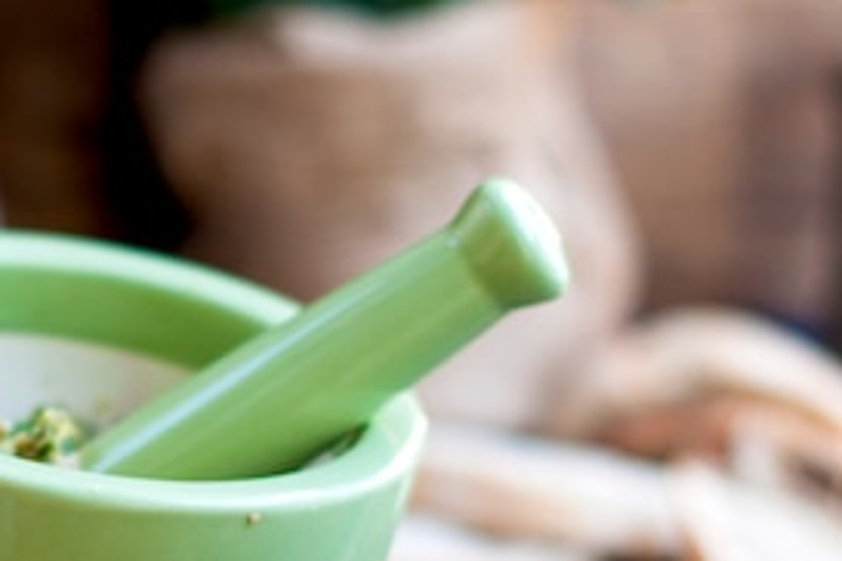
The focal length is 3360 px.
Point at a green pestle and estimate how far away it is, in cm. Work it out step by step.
Pixel: (346, 352)
Opposite edges: (94, 470), (550, 229)
Apparent span = √((550 - 94)² + (470 - 229)²) = 516 px
Real span ≈ 10.5 cm
Depth = focal length × real span / apparent span = 3360 × 10.5 / 516 = 68.4 cm
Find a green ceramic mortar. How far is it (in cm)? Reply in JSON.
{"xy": [53, 522], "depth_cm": 63.8}
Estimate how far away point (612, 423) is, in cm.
118.8
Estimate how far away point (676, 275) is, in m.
1.418
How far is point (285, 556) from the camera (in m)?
0.654
